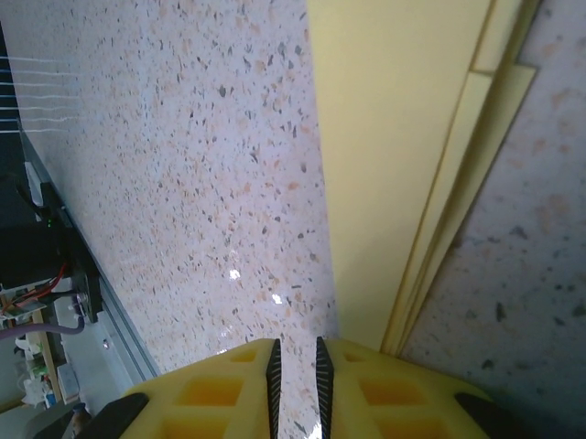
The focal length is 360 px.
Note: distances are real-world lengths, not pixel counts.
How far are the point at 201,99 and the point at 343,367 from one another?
0.096 metres

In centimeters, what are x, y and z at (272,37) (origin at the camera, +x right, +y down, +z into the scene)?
(-0.5, -4.6, 8.9)

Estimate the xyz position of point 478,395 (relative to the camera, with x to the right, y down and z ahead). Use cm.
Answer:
(3.2, 3.0, 6.2)

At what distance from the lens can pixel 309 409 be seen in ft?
0.363

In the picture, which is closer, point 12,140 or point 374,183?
point 374,183

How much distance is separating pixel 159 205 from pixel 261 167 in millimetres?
88

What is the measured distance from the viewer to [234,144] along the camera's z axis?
112mm

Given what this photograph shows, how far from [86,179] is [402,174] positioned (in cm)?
28.5

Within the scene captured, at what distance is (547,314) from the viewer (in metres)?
0.055

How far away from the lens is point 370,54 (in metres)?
0.067

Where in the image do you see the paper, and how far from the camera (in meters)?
[395, 137], 0.067 meters

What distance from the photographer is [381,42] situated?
0.065m

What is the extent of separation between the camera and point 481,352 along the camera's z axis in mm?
65

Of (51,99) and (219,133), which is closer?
(219,133)

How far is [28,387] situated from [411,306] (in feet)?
9.388

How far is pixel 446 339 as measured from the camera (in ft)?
0.228

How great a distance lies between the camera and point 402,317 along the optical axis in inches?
2.97

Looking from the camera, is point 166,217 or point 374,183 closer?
point 374,183
